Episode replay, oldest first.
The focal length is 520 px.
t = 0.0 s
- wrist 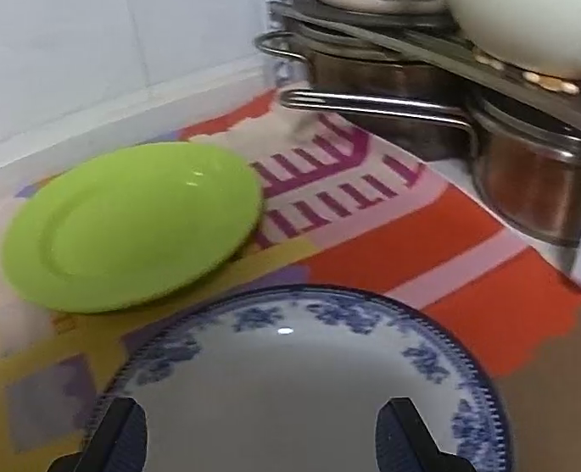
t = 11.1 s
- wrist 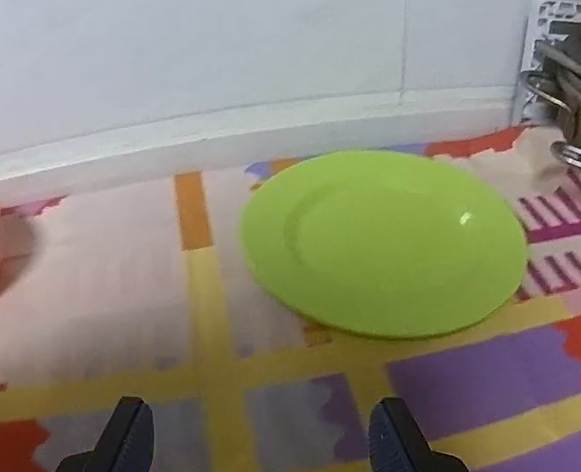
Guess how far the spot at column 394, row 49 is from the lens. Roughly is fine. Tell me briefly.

Around 0.46 m.

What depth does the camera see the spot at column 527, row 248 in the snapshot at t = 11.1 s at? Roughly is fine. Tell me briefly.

0.39 m from the camera.

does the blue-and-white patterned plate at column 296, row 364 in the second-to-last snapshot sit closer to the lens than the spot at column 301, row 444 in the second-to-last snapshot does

nope

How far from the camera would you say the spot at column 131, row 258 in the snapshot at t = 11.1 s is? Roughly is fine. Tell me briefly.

0.39 m, roughly.

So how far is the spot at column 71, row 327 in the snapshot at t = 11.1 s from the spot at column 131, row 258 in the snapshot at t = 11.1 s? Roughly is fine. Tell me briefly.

My estimate is 0.08 m.

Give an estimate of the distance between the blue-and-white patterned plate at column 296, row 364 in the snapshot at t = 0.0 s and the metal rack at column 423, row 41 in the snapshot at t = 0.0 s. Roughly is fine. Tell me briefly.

The distance is about 0.24 m.

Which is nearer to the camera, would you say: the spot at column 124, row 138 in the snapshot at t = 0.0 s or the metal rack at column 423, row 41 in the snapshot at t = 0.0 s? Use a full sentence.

The metal rack at column 423, row 41 in the snapshot at t = 0.0 s is in front.

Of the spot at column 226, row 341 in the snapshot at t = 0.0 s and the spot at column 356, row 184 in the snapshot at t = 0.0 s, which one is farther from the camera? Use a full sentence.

That's the spot at column 356, row 184 in the snapshot at t = 0.0 s.

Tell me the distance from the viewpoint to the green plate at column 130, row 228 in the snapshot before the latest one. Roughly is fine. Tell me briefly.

0.41 m.

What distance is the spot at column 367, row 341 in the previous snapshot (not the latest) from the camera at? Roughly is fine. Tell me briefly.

Somewhere near 0.29 m.

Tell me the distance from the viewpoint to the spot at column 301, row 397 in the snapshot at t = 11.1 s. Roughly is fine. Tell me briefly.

About 0.29 m.

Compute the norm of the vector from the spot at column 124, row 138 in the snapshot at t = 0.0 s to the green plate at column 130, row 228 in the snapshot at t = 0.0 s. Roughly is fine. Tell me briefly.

~0.14 m

